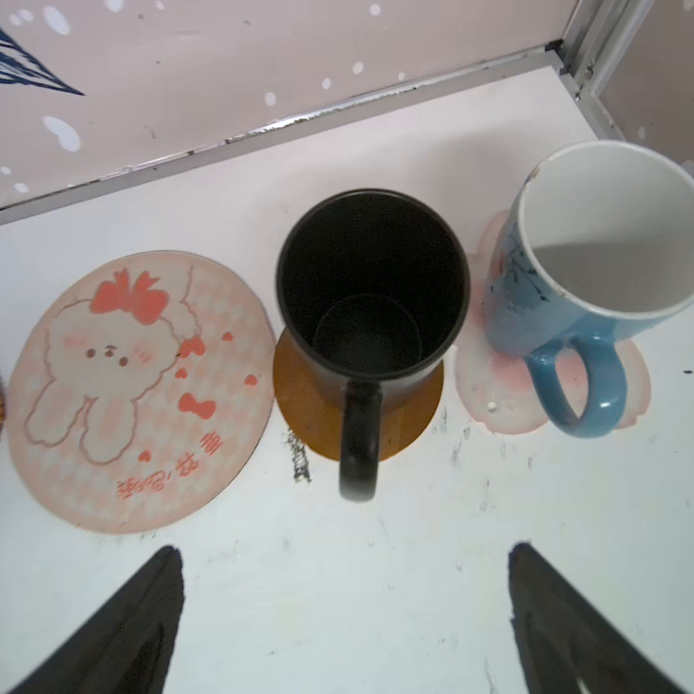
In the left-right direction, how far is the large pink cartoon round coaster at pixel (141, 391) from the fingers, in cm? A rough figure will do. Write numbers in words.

left by thirteen centimetres

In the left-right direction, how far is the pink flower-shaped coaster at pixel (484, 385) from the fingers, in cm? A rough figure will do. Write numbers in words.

right by nine centimetres

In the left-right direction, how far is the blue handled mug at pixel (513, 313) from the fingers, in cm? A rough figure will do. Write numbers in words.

right by nine centimetres

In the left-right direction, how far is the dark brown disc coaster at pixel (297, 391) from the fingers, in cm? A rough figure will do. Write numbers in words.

left by three centimetres

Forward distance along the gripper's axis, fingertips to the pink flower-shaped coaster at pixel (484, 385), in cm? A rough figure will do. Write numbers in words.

fifteen centimetres

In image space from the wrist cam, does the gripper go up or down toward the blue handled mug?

up

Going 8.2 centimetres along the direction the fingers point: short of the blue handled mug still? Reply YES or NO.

YES

